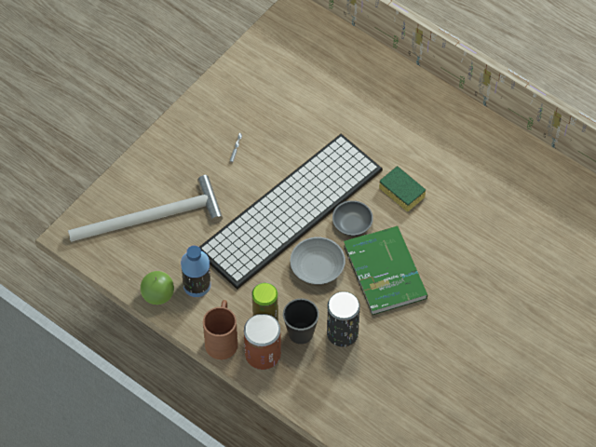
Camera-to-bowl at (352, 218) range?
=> about 4.05 m
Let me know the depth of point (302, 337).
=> about 3.85 m
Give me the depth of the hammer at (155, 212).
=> about 4.03 m
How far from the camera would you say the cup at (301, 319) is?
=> about 3.90 m
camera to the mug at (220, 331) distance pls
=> about 3.90 m
